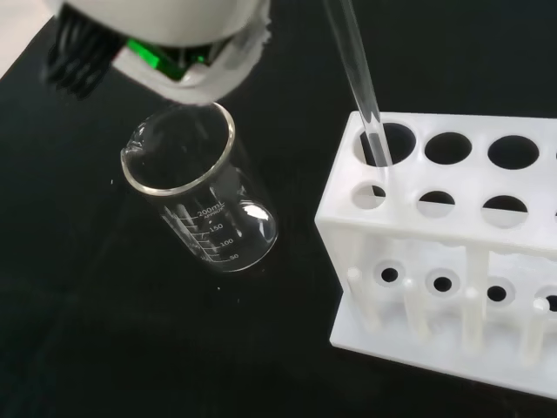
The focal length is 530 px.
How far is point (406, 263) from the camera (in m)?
0.317
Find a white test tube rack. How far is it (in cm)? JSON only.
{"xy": [452, 236], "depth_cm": 22.8}
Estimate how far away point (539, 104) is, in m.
0.359
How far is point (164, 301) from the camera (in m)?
0.357
